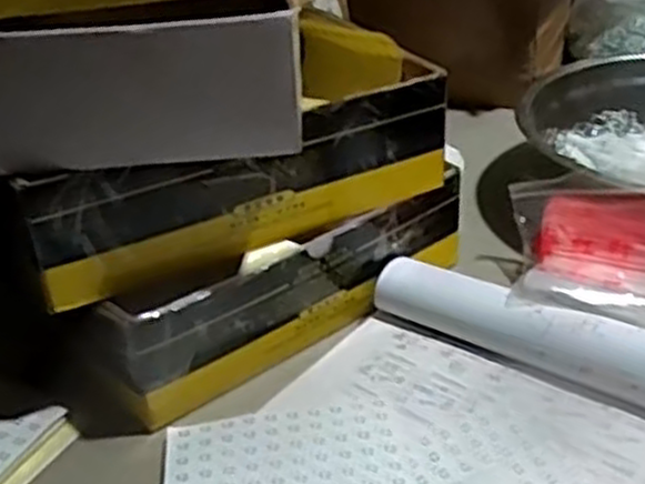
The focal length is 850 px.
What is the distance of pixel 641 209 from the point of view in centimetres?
51.9

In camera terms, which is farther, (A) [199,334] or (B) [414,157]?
(B) [414,157]

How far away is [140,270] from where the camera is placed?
0.449 metres

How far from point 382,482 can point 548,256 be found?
0.200 metres

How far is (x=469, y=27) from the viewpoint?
2.481 feet

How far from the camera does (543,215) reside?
1.815ft

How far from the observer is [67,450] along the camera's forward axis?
456 mm

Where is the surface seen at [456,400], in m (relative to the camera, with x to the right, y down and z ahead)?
(0.073, 0.087, 0.460)

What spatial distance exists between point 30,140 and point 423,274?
237 mm

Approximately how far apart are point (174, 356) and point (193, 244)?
61mm

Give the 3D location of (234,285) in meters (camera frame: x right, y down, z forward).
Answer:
(-0.047, 0.024, 0.454)

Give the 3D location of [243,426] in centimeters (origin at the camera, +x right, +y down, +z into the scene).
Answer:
(-4.3, 10.0, 45.5)

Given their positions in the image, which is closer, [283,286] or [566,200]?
[283,286]

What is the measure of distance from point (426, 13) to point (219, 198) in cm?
37.6

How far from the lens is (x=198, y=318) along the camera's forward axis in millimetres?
448

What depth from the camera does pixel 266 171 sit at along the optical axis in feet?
1.503

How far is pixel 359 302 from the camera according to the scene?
1.729 feet

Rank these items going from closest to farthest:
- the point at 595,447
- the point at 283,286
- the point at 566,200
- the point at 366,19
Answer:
1. the point at 595,447
2. the point at 283,286
3. the point at 566,200
4. the point at 366,19

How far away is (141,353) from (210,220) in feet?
0.258

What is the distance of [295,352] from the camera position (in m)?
0.511

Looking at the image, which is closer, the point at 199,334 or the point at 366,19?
the point at 199,334

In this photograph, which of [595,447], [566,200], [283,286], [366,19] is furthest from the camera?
[366,19]

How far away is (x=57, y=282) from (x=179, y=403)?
99 millimetres
